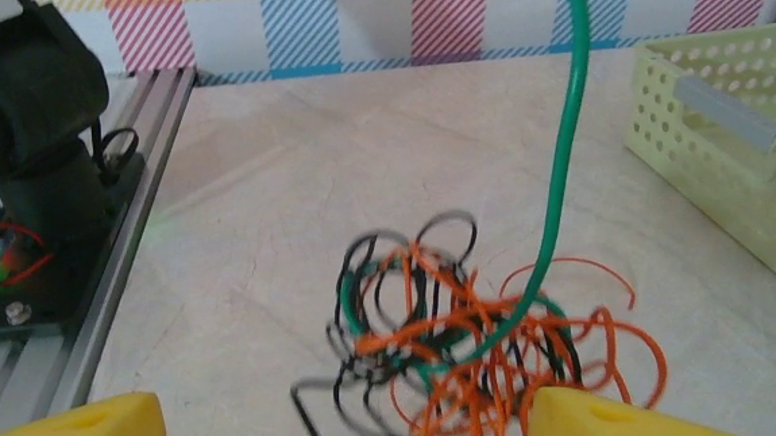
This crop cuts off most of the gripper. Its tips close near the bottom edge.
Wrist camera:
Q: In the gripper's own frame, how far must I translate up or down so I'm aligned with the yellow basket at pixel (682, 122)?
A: Move the gripper 2.6 centimetres down.
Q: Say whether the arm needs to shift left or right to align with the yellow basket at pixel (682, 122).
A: Right, I think.
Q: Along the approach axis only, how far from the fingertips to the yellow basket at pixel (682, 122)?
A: 28.3 centimetres along the approach axis.
